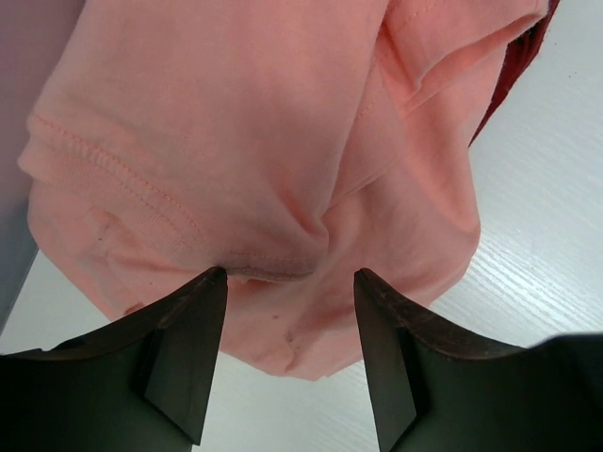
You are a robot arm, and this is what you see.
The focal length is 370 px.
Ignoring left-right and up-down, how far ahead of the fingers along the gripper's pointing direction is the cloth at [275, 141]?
1.9 cm.
